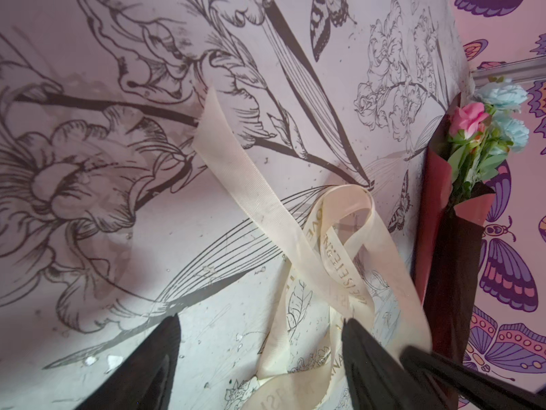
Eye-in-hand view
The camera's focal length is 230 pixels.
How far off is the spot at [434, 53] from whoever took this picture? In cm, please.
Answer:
around 34 centimetres
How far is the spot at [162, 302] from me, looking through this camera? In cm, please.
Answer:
around 11 centimetres
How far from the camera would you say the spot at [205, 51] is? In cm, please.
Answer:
around 11 centimetres
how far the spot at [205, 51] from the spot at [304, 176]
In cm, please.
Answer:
around 10 centimetres
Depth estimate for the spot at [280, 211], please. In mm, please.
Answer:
around 161 millimetres
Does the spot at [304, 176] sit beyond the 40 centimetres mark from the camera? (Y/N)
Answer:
N
